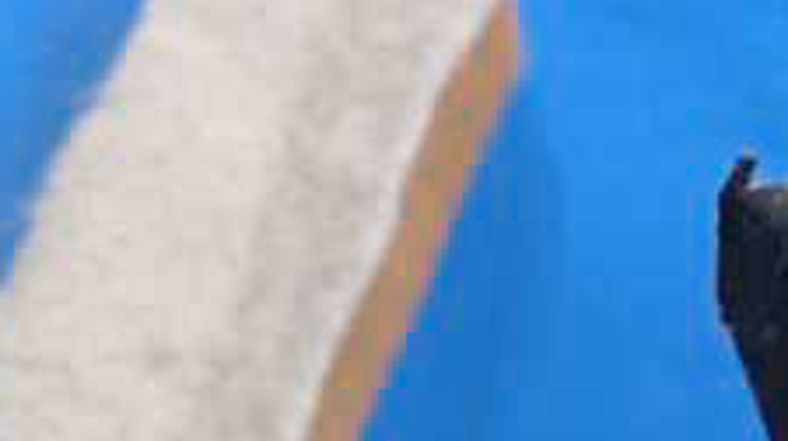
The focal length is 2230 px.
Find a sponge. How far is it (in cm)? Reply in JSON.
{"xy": [232, 232], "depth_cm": 33.6}
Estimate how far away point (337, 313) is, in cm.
32.9
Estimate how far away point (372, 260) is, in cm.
33.4
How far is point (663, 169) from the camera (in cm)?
36.8
